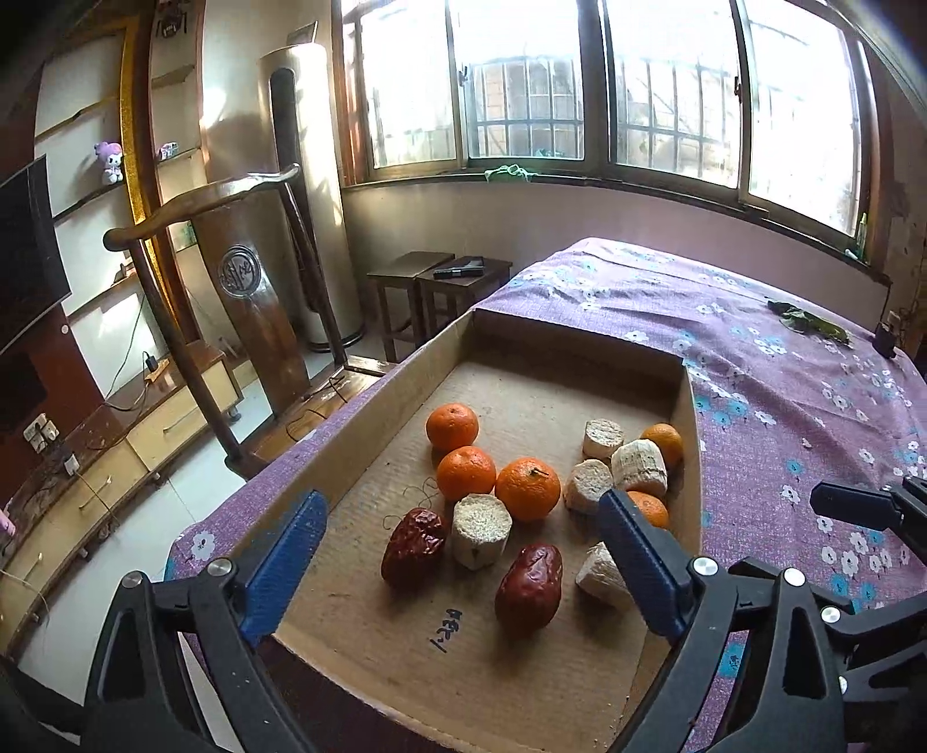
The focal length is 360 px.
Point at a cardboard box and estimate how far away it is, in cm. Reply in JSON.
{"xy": [478, 691], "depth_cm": 11.8}
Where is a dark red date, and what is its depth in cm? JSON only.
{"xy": [416, 542], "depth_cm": 15.7}
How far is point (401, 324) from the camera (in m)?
1.736
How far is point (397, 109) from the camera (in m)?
1.486
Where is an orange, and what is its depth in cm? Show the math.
Location: (526, 485)
Edge pixels: (505, 506), (553, 470)
Size in pixels = √((553 − 505)² + (506 − 470)²) = 60 px
Real size ≈ 3.2 cm
Depth = focal length × real size ÷ size in pixels = 360 × 3.2 ÷ 60 = 19.2 cm
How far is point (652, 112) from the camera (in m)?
0.988
